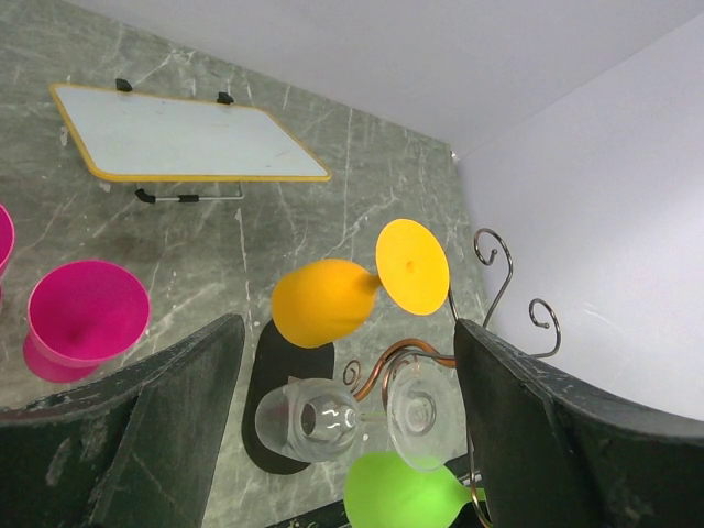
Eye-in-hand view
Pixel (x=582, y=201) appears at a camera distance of 89 cm.
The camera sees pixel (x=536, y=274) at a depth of 95 cm.
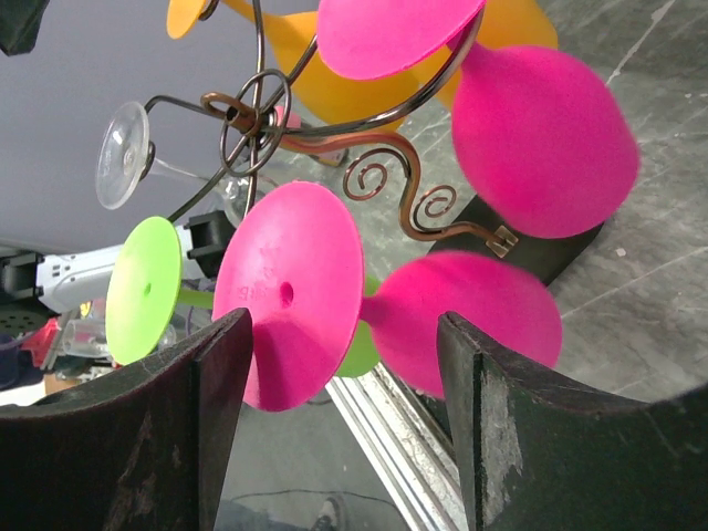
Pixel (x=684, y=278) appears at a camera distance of 35 cm.
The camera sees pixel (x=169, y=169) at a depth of 29 cm.
